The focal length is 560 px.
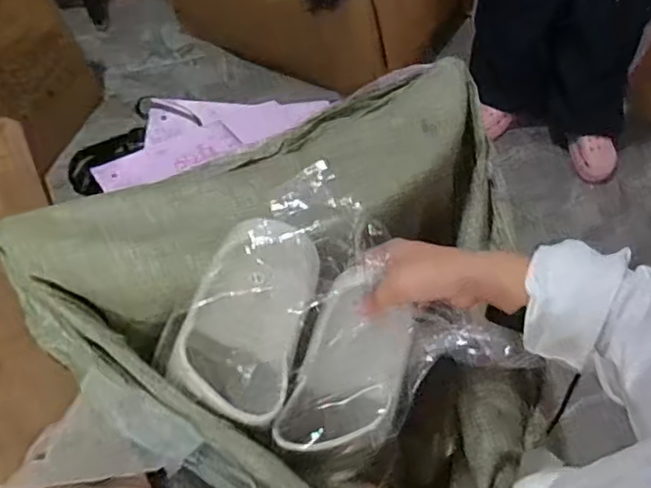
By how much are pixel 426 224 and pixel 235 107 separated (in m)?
0.376

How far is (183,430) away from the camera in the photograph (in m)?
0.504

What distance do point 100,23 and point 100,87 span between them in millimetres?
276

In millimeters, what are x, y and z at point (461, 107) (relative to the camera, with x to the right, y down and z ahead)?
(156, -156, 612)

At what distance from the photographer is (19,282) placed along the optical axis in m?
0.570

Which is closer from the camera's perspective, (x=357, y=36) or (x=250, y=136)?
(x=250, y=136)

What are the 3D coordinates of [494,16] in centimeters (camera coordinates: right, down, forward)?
(37.7, -50.9, 117.1)

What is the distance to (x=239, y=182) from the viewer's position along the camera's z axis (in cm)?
57.5

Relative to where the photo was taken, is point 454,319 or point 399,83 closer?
point 454,319

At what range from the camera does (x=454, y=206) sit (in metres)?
0.610

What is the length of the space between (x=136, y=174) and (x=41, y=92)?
827 mm

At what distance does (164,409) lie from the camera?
51.2cm

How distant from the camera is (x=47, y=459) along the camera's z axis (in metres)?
0.519

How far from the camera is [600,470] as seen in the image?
27.8 centimetres

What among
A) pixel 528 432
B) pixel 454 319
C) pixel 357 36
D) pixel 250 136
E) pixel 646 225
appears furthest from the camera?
pixel 357 36

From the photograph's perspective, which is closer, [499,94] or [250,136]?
[250,136]

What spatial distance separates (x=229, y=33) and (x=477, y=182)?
113.4 centimetres

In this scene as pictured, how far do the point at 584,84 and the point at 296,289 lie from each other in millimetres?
1032

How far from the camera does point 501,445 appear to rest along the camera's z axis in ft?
1.625

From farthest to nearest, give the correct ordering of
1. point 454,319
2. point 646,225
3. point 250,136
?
point 646,225 > point 250,136 > point 454,319

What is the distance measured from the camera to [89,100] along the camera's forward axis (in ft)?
5.127

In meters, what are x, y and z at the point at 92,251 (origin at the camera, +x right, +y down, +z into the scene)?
(-0.192, 0.004, 0.531)

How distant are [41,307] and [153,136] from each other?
340mm
